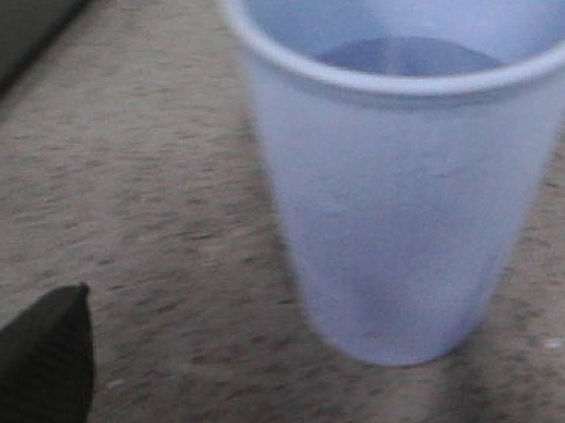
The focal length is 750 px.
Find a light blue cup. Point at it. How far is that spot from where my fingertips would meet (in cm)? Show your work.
Where the fingertips would meet: at (347, 335), depth ≈ 11.7 cm
Light blue cup: at (417, 116), depth ≈ 13.6 cm
Forward = object depth − fingertip depth = 13.6 − 11.7 = 1.9 cm
Right of the fingertips ≈ 1.3 cm
Down from the fingertips ≈ -3.5 cm
Straight-line distance = √(forward² + right² + down²) = √(1.9² + 1.3² + (-3.5)²) = 4.2 cm
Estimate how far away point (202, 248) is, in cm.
24.3
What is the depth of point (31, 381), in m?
0.09
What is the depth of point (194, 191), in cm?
26.4
